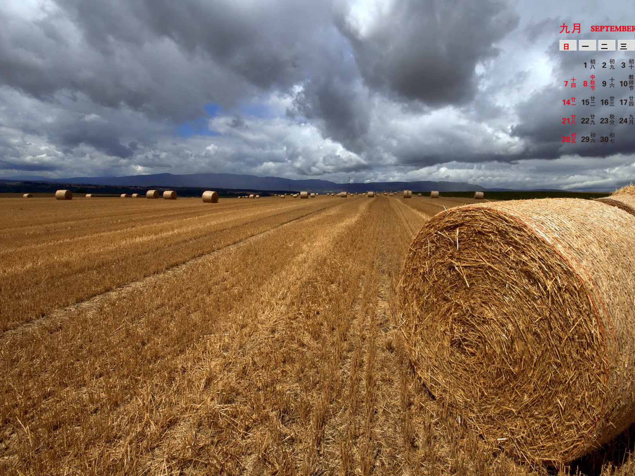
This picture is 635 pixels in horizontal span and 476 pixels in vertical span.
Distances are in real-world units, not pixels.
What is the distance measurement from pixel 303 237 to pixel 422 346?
1015cm

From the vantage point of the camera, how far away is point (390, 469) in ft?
8.60

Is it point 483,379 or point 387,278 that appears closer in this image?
point 483,379

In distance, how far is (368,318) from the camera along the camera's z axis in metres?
5.70

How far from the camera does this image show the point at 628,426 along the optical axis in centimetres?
261

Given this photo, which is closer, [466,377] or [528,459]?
[528,459]

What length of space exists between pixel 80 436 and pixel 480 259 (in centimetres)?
449

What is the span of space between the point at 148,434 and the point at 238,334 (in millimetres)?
2073

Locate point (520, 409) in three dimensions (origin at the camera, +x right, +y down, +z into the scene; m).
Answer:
(2.05, 1.74, 2.96)

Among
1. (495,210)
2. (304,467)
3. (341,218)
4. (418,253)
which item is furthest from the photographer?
(341,218)

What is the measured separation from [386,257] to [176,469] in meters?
8.69

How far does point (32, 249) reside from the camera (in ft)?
36.2

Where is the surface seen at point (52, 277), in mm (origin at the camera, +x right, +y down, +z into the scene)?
(-6578, 995, 8010)

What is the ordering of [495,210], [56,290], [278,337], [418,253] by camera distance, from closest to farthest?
[495,210], [418,253], [278,337], [56,290]

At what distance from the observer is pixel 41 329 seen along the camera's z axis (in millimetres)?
5275

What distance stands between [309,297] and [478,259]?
3909 mm

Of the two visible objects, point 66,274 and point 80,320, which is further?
point 66,274

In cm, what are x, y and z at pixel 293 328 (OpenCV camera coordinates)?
(-39, 157, 528)

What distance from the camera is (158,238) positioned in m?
13.5

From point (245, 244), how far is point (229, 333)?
7.49 meters

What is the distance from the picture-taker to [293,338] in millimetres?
4939

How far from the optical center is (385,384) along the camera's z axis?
383 centimetres

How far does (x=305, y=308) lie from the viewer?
20.0 feet
